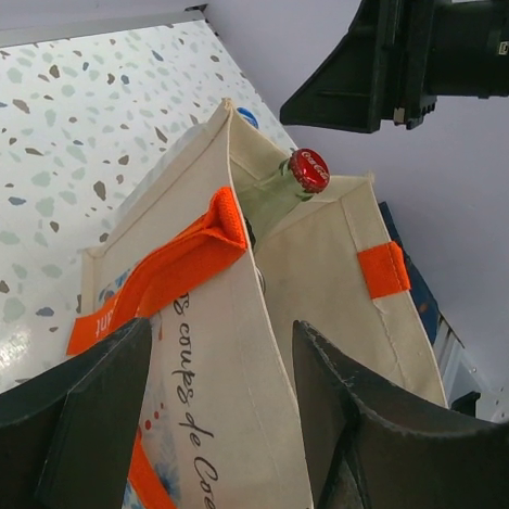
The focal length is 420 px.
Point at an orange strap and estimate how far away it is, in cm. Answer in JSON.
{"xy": [382, 264], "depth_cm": 31.9}
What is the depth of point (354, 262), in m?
0.337
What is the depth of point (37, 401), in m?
0.077
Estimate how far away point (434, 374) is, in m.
0.303
